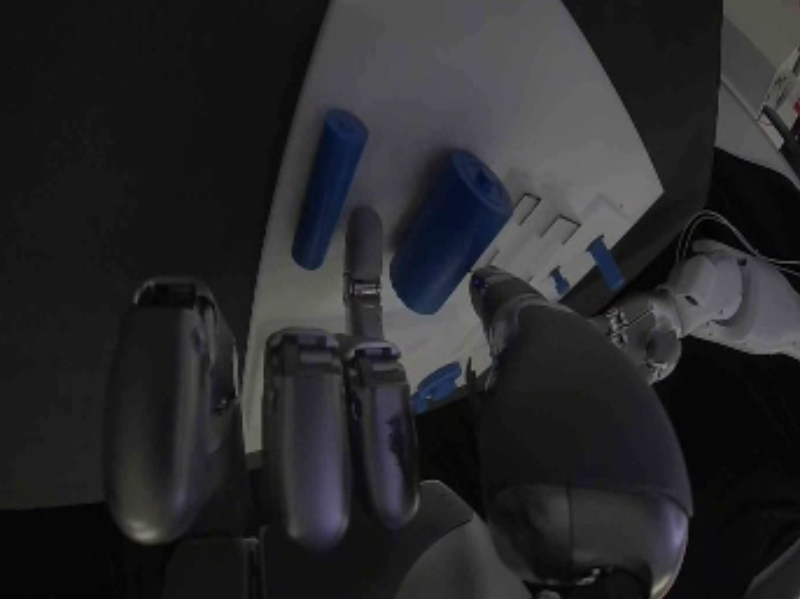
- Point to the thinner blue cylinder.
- (x=332, y=189)
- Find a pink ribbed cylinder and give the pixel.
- Not in frame.
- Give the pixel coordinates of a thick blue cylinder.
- (x=446, y=227)
